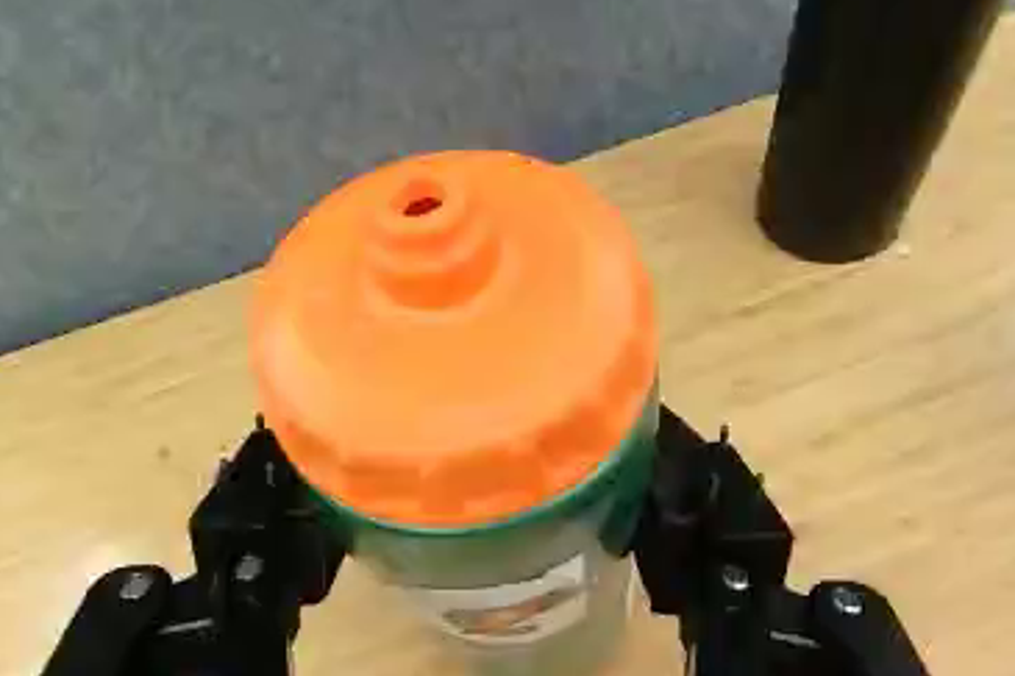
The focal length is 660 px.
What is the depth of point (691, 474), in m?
0.145
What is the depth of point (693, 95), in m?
0.451
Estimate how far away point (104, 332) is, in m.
0.414
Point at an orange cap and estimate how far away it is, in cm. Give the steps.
Position in the image: (454, 315)
Edges: (260, 385), (652, 293)
Span in the image = √((652 − 260)² + (385 − 293)²) = 403 px
Real span ≈ 6.2 cm
Distance from the camera = focal length × real span / span in the image = 660 × 6.2 / 403 = 10.2 cm
